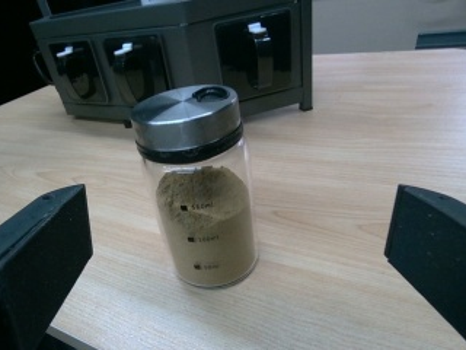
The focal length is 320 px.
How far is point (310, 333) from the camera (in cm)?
15.5
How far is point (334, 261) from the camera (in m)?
0.190
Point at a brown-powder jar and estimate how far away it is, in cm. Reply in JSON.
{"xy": [204, 187], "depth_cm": 15.2}
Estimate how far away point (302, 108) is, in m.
0.384
